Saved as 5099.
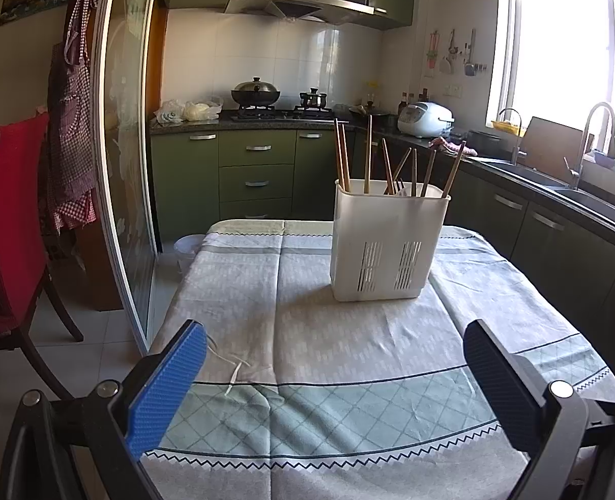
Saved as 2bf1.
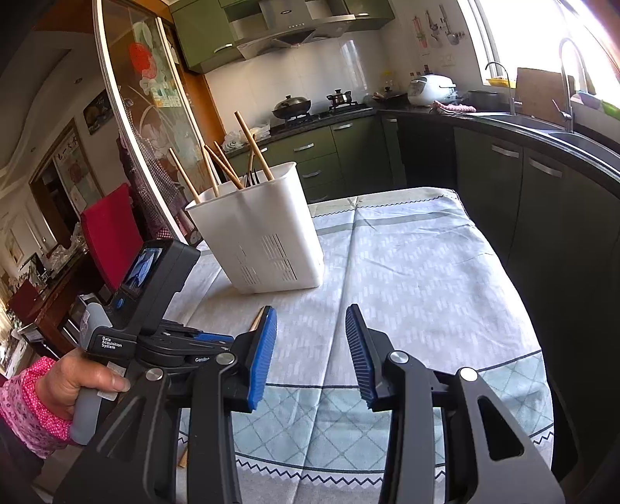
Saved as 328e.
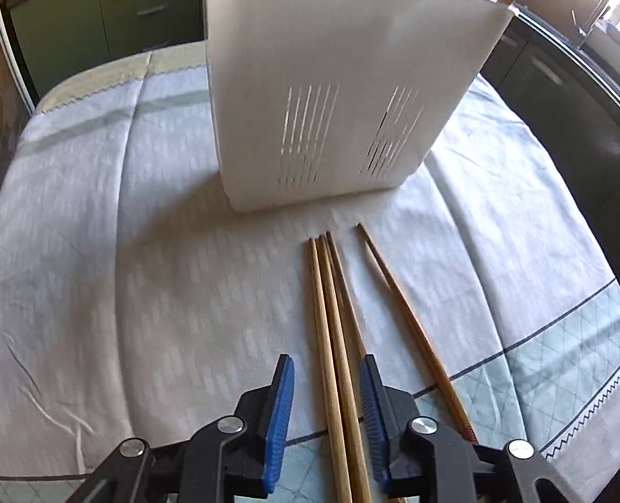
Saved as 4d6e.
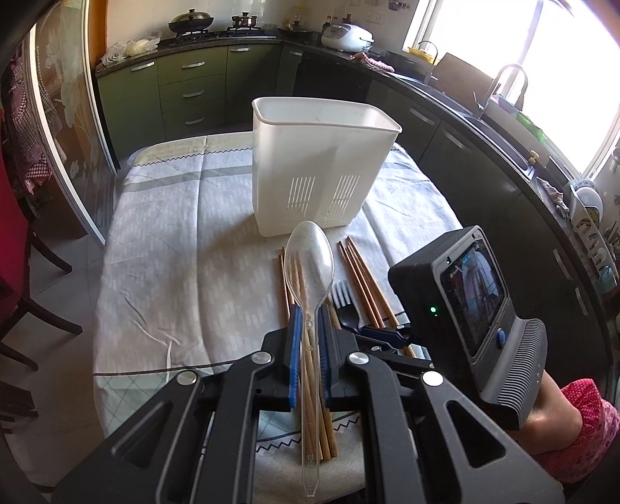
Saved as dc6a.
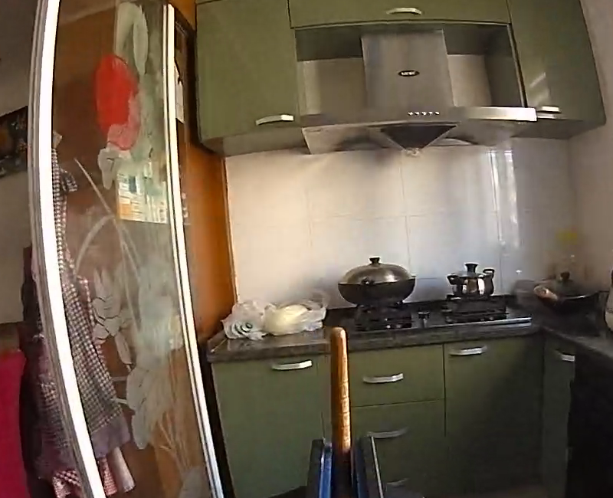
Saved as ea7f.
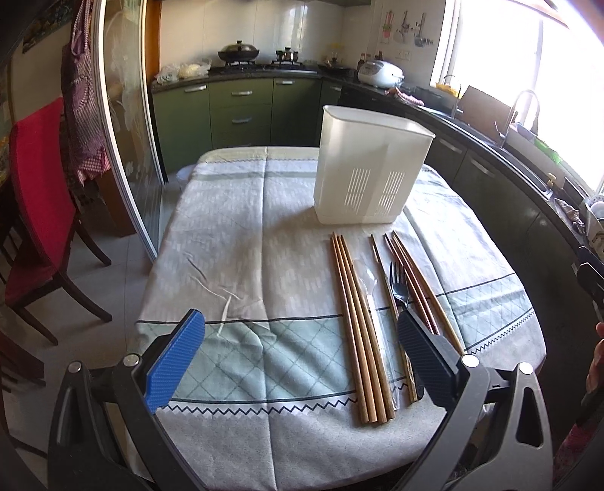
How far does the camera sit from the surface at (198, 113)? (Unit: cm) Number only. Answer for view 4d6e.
134.3
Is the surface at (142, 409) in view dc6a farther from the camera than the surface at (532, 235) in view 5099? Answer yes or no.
Yes.
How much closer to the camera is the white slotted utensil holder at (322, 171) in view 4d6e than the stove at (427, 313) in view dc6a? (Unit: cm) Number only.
156.5
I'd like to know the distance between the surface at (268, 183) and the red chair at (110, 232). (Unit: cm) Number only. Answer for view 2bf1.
105.2
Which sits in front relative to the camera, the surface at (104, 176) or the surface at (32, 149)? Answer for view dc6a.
surface at (32, 149)
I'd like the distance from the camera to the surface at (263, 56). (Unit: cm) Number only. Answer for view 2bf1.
157.4
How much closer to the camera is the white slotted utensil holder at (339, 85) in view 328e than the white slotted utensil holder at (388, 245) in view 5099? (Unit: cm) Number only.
25.5
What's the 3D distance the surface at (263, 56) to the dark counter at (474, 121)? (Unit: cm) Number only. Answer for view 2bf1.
191.0
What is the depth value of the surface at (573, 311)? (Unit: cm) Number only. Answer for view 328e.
21.1
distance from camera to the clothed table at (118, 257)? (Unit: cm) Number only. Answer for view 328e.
17.9
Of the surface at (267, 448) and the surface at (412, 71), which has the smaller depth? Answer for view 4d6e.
surface at (267, 448)
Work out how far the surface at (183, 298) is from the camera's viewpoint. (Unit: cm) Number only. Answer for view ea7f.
23.0
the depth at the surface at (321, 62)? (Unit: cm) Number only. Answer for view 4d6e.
102.4
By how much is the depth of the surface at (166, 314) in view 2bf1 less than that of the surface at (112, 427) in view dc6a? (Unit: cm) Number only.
62.5
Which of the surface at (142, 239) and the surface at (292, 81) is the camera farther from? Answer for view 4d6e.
surface at (292, 81)
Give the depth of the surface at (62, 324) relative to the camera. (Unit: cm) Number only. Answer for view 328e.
15.3
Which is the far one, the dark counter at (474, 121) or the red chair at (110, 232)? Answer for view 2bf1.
red chair
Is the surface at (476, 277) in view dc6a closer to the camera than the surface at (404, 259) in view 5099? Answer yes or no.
No.
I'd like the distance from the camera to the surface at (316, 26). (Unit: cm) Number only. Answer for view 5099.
194.7
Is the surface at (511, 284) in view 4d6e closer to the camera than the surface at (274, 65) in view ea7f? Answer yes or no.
Yes.
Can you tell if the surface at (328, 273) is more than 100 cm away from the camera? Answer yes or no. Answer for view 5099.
No.
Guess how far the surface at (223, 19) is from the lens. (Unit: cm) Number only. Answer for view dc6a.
187.1
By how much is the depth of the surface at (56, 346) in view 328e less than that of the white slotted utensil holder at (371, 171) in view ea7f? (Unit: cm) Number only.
12.4
